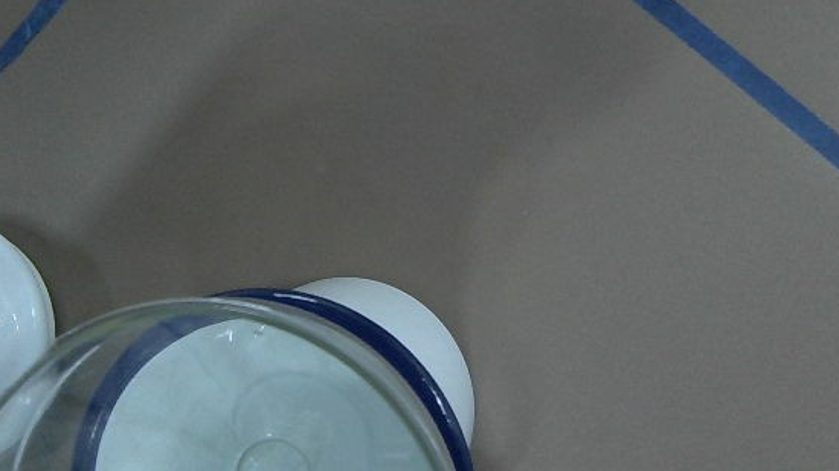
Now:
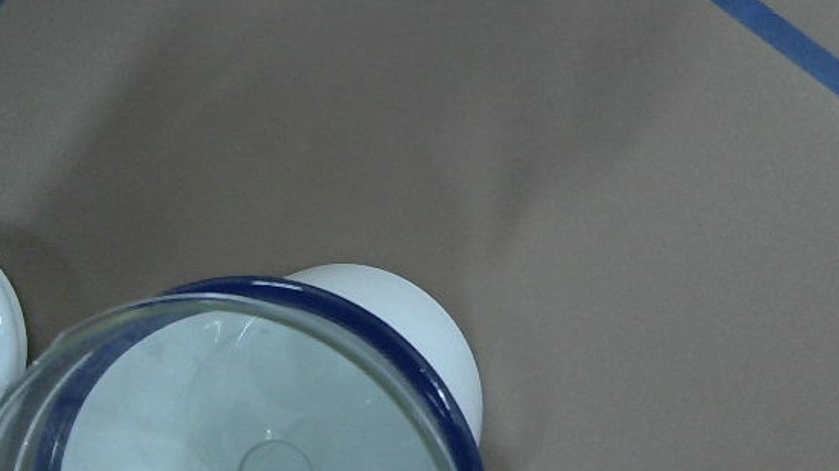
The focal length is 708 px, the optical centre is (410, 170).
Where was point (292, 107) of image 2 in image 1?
[313, 131]
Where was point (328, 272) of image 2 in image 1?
[337, 284]
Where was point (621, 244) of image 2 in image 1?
[608, 273]
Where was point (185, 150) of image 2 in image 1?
[212, 165]
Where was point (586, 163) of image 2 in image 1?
[580, 197]
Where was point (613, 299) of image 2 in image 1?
[599, 323]
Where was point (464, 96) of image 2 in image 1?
[471, 130]
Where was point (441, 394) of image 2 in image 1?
[439, 401]
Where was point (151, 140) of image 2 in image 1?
[181, 155]
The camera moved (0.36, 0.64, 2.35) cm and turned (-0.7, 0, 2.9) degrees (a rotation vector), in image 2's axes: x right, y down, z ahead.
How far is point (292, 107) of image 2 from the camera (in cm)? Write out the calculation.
Same point in image 1: (313, 131)
Lens distortion: small
Corrected for the turn = (313, 131) rotated by (0.7, 0, -2.9) degrees = (311, 127)
Shift in y = 127 - 107 = 20 px
Pixels from centre = 127 - 170 = -43 px
Depth = (focal length * move down - pixels from centre * move ahead) / shift = (708 * 0.64 - (-43) * 2.35) / 20 = (453.12 - (-101.05)) / 20 = 554.17 / 20 = 27.7 cm
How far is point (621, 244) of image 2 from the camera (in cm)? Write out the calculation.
Same point in image 1: (608, 273)
Lens distortion: small
Corrected for the turn = (608, 273) rotated by (0.7, 0, -2.9) degrees = (612, 254)
Shift in y = 254 - 244 = 10 px
Pixels from centre = 254 - 170 = 84 px
Depth = (focal length * move down - pixels from centre * move ahead) / shift = (708 * 0.64 - 84 * 2.35) / 10 = (453.12 - 197.4) / 10 = 255.72 / 10 = 25.6 cm
